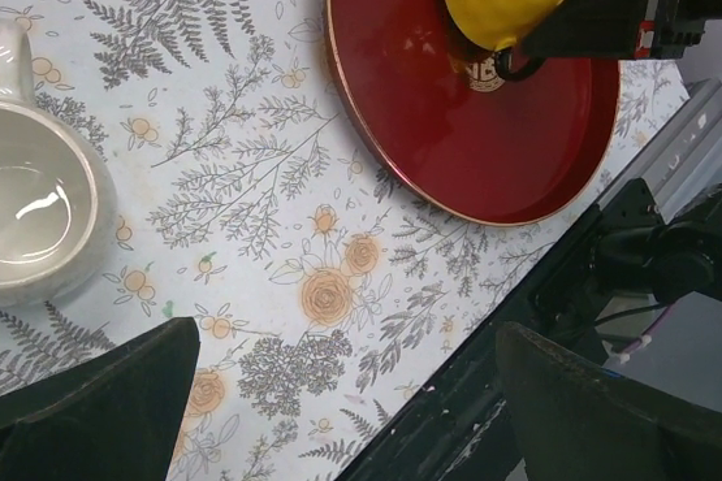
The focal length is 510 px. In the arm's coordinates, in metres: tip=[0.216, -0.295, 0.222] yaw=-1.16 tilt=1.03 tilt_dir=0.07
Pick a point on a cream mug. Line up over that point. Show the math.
Cream mug: pixel (16, 220)
Where the gripper would land: (196, 315)
Error right in the image: about -0.099 m
Error up in the image: about 0.052 m
Image right, in the arm's axes = (cos(yaw), sin(yaw)) = (cos(-1.16), sin(-1.16)) = (0.399, -0.917)
Image up, in the arm's axes = (-sin(yaw), cos(yaw)) = (0.917, 0.399)
Move = error right * image right + error up * image up = -0.099 * (0.399, -0.917) + 0.052 * (0.917, 0.399) = (0.008, 0.112) m
New position = tip + move = (0.216, -0.295) + (0.008, 0.112) = (0.224, -0.183) m
Distance to move = sqrt(0.008^2 + 0.112^2) = 0.112 m
Lined up before moving (within 0.02 m)? 0.112 >= 0.02, so no
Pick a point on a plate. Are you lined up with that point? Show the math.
Plate: pixel (465, 148)
Where the gripper would land: (196, 315)
Error right in the image: about 0.209 m
Error up in the image: about 0.134 m
Image right, in the arm's axes = (cos(yaw), sin(yaw)) = (cos(-1.16), sin(-1.16)) = (0.399, -0.917)
Image up, in the arm's axes = (-sin(yaw), cos(yaw)) = (0.917, 0.399)
Move = error right * image right + error up * image up = 0.209 * (0.399, -0.917) + 0.134 * (0.917, 0.399) = (0.206, -0.138) m
New position = tip + move = (0.216, -0.295) + (0.206, -0.138) = (0.422, -0.433) m
Distance to move = sqrt(0.206^2 + (-0.138)^2) = 0.248 m
Lined up (within 0.02 m)? 0.248 >= 0.02, so no
